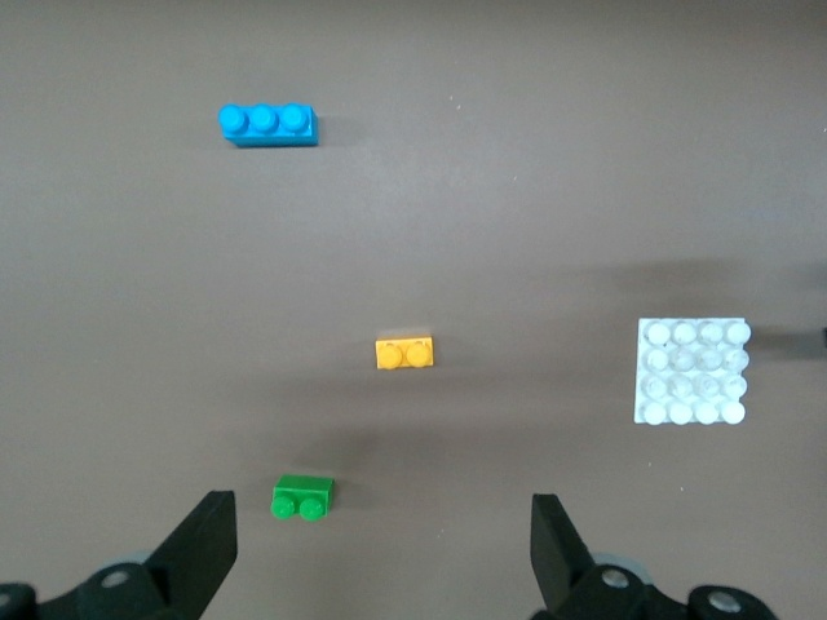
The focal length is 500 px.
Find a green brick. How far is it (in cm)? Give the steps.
Pixel: (305, 496)
Endpoints: (272, 495), (331, 500)
Size in pixels = sqrt((331 - 272)^2 + (500 - 495)^2) = 59 px
True size ≈ 6.7 cm
Depth = focal length * true size / size in pixels = 500 * 6.7 / 59 = 56.8 cm
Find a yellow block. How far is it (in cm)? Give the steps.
Pixel: (394, 351)
Endpoints: (376, 355), (431, 351)
Size in pixels = sqrt((431 - 376)^2 + (355 - 351)^2) = 55 px
True size ≈ 6.0 cm
Depth = focal length * true size / size in pixels = 500 * 6.0 / 55 = 54.5 cm
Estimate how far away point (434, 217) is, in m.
0.574
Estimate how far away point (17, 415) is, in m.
0.589
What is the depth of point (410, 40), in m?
0.552
